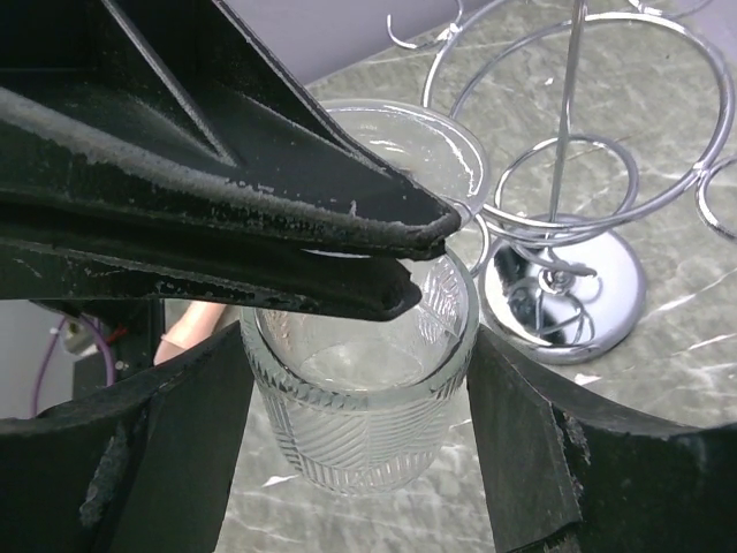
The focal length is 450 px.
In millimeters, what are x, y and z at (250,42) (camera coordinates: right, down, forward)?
(-26, -48, 93)

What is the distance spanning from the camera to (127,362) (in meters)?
0.527

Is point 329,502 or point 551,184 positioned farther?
point 551,184

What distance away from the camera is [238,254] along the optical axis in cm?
7.5

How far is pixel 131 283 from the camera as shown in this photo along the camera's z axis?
75 millimetres

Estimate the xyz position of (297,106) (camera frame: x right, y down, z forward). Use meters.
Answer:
(-0.016, -0.033, 0.089)

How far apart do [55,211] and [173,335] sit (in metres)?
0.455

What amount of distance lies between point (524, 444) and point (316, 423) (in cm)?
5.4

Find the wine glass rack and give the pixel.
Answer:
(599, 277)

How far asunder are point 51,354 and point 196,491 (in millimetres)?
617

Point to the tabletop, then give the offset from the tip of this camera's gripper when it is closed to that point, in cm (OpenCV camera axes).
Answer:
(679, 369), offset (26.1, 6.2, 22.9)

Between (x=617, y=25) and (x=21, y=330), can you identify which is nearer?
(x=617, y=25)

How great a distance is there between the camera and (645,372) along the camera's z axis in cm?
38.4

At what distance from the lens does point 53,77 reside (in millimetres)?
79

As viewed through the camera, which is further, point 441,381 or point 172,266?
point 441,381

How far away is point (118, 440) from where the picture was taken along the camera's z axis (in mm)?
67

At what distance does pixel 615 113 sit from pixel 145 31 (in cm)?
52.6

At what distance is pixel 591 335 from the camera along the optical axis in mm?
395

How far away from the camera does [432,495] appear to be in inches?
15.42
